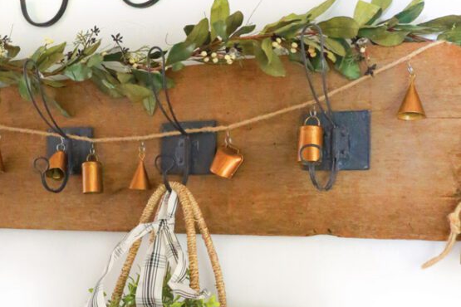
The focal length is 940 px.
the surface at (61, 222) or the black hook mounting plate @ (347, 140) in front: The black hook mounting plate @ (347, 140)
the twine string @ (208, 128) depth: 1.52 m
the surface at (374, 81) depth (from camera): 1.42 m
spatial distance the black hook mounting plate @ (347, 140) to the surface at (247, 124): 0.17 m
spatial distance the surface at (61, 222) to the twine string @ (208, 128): 0.34 m
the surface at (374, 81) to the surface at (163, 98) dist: 0.36 m
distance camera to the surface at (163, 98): 1.59 m
